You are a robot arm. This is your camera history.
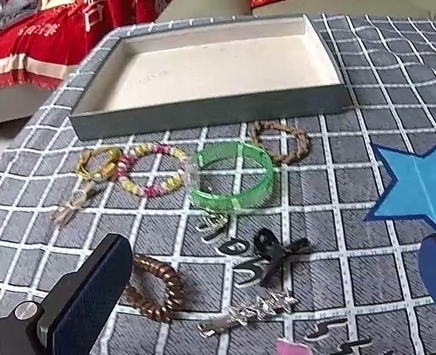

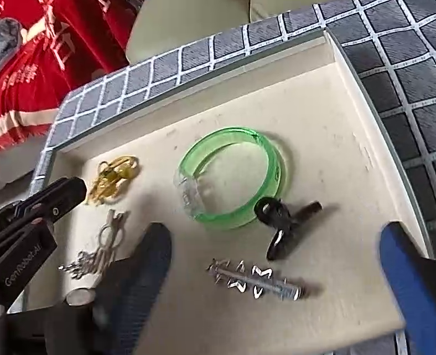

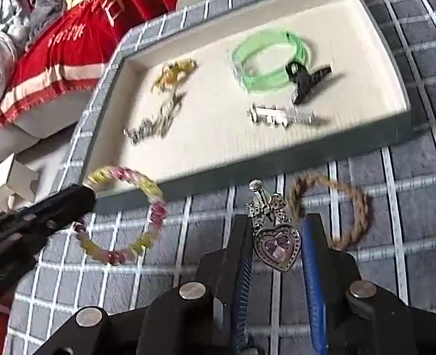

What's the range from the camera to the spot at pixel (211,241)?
24.8 centimeters.

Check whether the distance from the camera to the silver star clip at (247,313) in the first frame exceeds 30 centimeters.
No.

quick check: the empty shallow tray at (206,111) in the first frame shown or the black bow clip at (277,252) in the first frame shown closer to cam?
The black bow clip.

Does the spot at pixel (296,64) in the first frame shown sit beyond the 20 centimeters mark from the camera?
Yes.

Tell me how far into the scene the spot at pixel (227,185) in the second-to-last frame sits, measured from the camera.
23.8 centimeters.

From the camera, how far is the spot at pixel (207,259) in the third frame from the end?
23.7 centimeters.

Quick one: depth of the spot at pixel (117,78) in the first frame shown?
44.8 centimeters.

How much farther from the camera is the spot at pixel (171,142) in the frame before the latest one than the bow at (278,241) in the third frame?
16.3 centimeters.

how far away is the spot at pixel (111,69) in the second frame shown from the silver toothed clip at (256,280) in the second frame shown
76.9 centimeters.

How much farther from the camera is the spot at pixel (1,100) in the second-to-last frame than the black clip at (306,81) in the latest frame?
70.6 centimeters.

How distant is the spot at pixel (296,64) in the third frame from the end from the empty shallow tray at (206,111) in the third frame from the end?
15.5 centimeters.

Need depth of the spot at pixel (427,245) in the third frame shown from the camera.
17.0 centimeters.

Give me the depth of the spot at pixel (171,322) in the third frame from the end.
20.8 centimeters.

